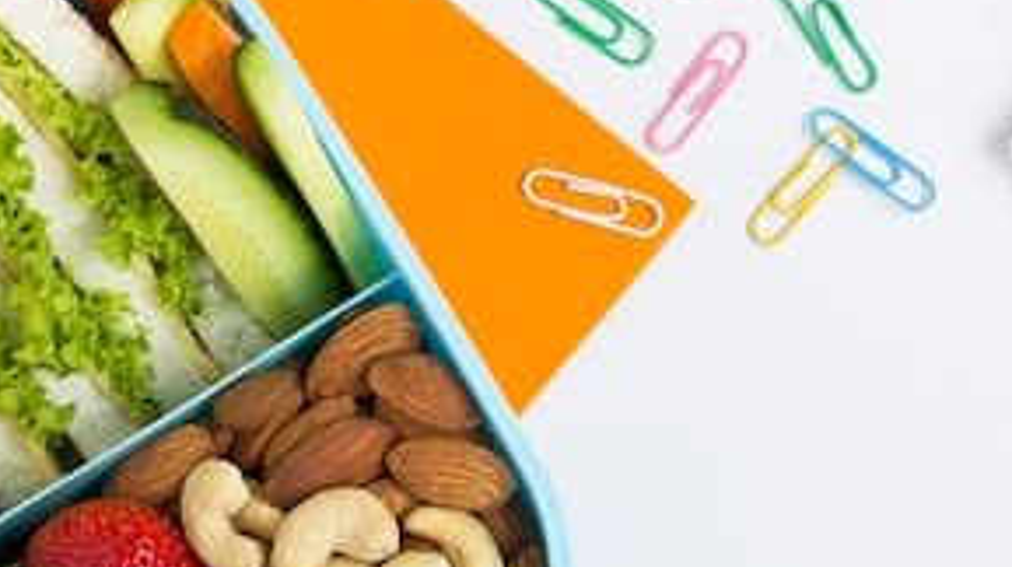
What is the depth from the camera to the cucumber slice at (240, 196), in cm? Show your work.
Opposite edges: (137, 83), (310, 321)
Real span across the view ≈ 5.3 cm
Span in the image = √((310 − 137)² + (321 − 83)²) = 294 px
Focal length ≈ 3470 px
Depth = focal length × real span / span in the image = 3470 × 5.3 / 294 = 62.6 cm
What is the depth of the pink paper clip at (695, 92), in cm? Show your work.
Opposite edges: (742, 33), (651, 151)
Real span across the view ≈ 3.0 cm
Span in the image = √((742 − 651)² + (151 − 33)²) = 149 px
Depth = focal length × real span / span in the image = 3470 × 3.0 / 149 = 69.9 cm
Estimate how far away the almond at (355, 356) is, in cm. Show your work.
Opposite edges: (305, 392), (412, 313)
Real span across the view ≈ 2.4 cm
Span in the image = √((412 − 305)² + (392 − 313)²) = 133 px
Depth = focal length × real span / span in the image = 3470 × 2.4 / 133 = 62.6 cm
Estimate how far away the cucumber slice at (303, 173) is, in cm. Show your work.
Opposite edges: (245, 39), (369, 284)
Real span across the view ≈ 4.9 cm
Span in the image = √((369 − 245)² + (284 − 39)²) = 275 px
Depth = focal length × real span / span in the image = 3470 × 4.9 / 275 = 61.8 cm
